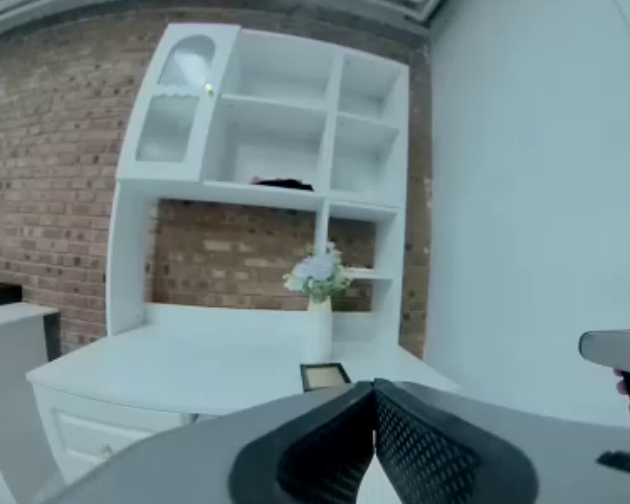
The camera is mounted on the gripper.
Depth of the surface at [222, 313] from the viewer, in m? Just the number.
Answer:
0.982
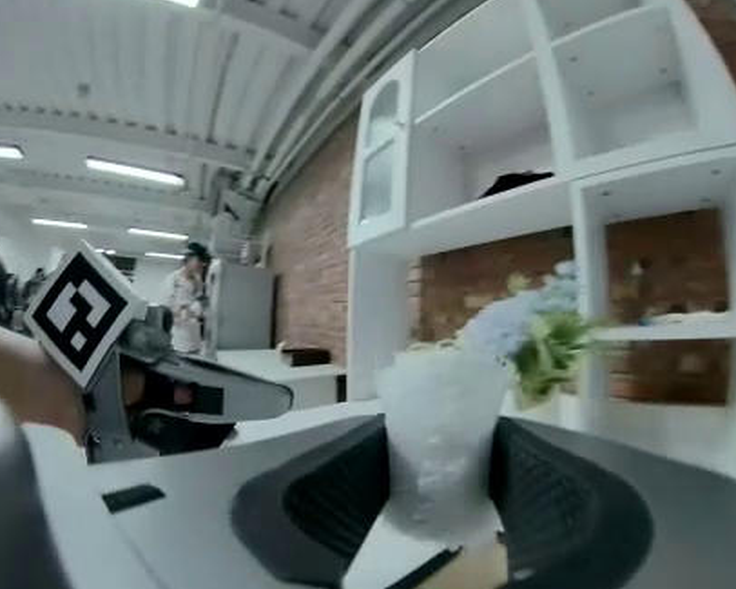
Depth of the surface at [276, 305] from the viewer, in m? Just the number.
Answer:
2.867
